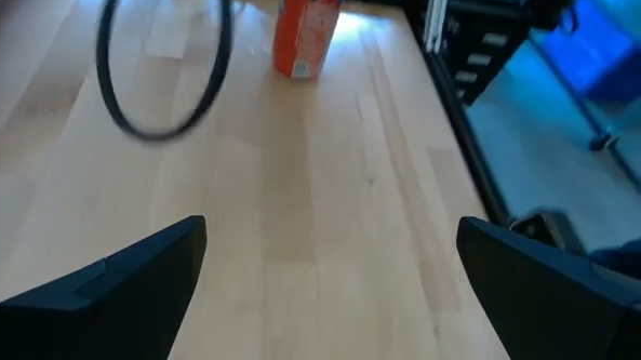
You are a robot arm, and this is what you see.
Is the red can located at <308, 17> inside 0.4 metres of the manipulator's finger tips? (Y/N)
Y.
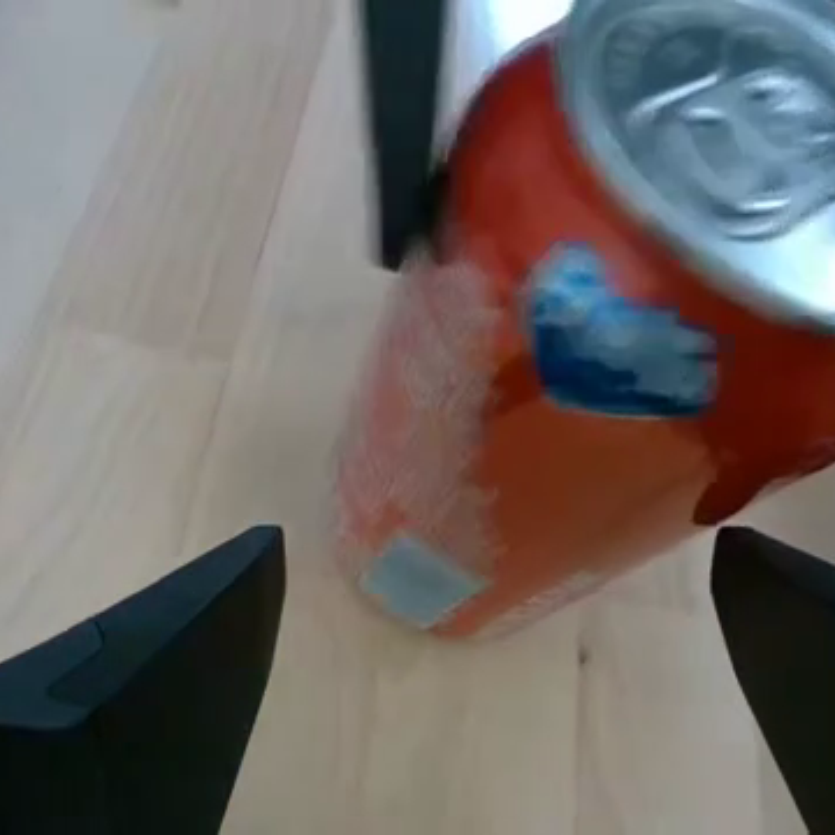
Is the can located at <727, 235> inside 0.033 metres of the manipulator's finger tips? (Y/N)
N.
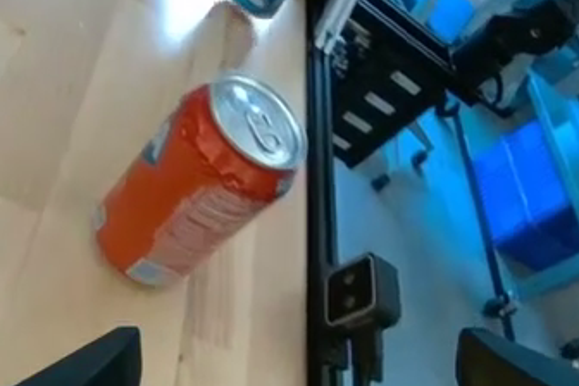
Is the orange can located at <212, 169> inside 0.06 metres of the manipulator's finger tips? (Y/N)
N.
